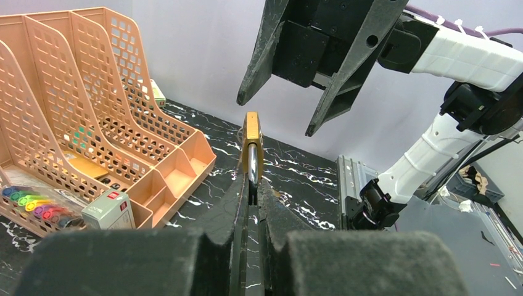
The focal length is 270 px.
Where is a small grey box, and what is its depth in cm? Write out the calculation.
Location: (108, 213)
Edges: (82, 210), (130, 208)
Apparent size = √((130 - 82)² + (210 - 208)²) = 48 px
True size ≈ 6.4 cm
Depth = focal length × true size / apparent size = 270 × 6.4 / 48 = 36.0 cm
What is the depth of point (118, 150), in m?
0.513
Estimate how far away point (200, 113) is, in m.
0.848
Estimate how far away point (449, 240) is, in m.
0.732
